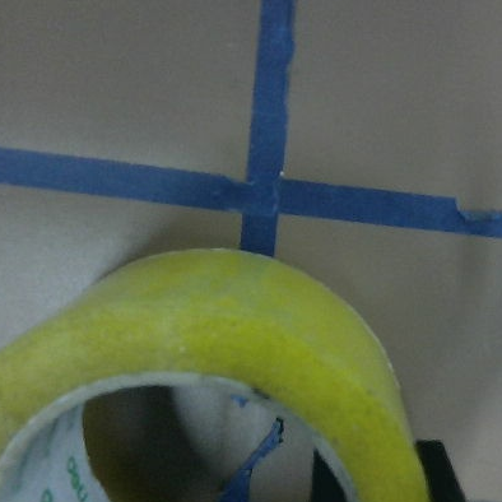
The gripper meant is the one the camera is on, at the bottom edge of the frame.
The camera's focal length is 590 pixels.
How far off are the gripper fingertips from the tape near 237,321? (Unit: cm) 7.5
